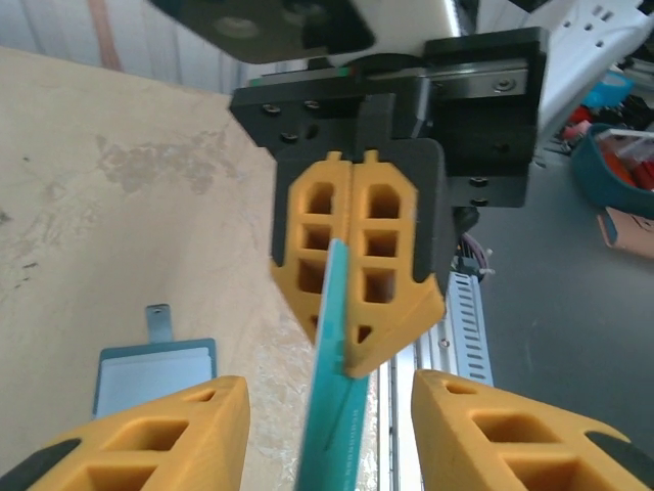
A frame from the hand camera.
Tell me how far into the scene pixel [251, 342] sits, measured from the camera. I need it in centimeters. 40.8 centimeters
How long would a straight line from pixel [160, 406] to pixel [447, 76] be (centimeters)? 11.6 centimeters
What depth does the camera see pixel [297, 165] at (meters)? 0.126 meters
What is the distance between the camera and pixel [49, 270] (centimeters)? 41.0 centimeters
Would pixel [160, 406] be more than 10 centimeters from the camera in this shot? No
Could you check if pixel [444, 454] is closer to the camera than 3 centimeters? No
